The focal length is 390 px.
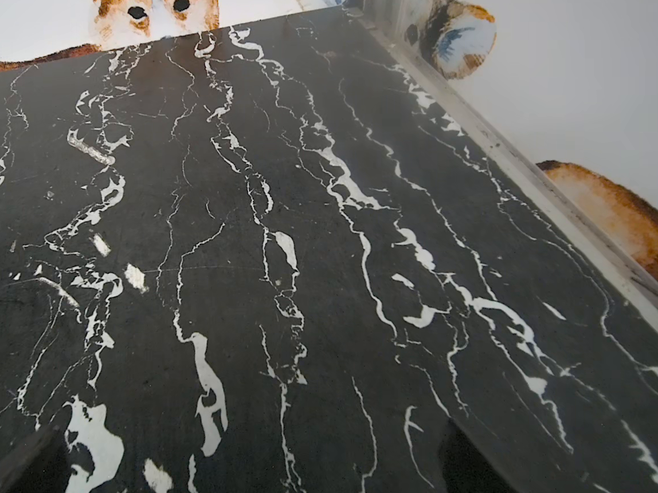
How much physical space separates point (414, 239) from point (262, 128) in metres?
0.136

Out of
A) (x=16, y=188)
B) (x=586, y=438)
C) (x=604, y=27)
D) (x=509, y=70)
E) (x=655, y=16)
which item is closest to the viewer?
(x=586, y=438)

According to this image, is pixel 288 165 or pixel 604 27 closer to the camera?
pixel 288 165

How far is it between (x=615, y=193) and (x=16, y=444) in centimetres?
37.8

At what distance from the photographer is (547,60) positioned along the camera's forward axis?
0.319 meters

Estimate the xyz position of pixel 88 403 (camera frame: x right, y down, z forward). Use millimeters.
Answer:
(-109, 67, 163)

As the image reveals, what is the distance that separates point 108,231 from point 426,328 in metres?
0.188

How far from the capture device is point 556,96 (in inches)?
12.60

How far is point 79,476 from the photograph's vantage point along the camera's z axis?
3.22 inches

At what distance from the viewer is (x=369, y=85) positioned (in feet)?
1.070

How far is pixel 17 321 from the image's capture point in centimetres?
18.0

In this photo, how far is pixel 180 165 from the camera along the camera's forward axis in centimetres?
25.5

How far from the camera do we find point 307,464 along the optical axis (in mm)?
161

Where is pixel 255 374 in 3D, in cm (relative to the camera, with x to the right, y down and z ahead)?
(-3.5, 5.5, 17.9)

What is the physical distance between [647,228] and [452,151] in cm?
12.5

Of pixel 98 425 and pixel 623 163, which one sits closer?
pixel 98 425

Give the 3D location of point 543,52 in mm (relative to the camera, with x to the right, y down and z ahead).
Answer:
(159, -139, 320)

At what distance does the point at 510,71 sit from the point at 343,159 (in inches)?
7.00

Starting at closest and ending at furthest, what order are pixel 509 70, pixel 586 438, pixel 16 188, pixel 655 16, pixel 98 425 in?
1. pixel 98 425
2. pixel 586 438
3. pixel 16 188
4. pixel 655 16
5. pixel 509 70

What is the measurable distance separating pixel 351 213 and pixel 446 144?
0.095 meters

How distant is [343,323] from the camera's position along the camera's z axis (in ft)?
0.649

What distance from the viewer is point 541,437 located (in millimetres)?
178

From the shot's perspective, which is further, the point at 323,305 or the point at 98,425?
the point at 323,305
